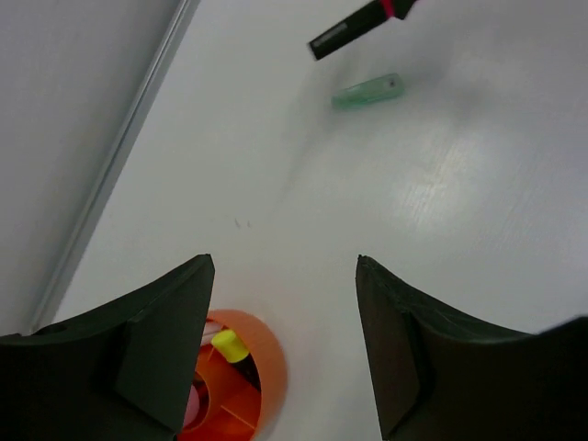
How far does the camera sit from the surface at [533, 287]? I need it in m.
0.365 metres
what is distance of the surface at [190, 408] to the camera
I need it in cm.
31.8 centimetres
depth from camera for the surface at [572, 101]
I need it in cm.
37.5 centimetres
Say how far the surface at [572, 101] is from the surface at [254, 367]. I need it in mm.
436 millimetres
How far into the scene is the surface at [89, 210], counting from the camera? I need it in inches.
22.6 inches
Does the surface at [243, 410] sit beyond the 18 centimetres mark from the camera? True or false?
true
